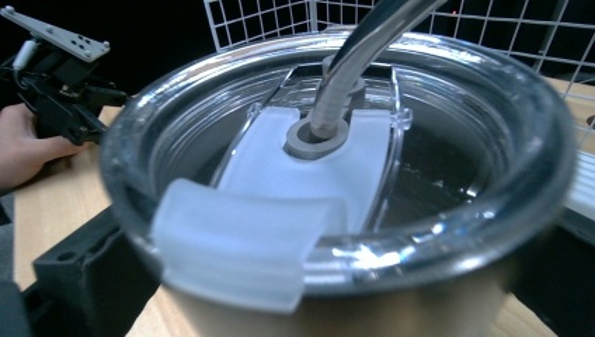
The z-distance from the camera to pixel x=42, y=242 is 26.0 cm.
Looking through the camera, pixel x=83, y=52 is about 30.7 cm away.
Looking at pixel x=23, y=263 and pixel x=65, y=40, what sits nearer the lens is pixel x=23, y=263.
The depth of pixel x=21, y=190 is 32.2 cm.
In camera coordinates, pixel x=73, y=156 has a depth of 36.2 cm.
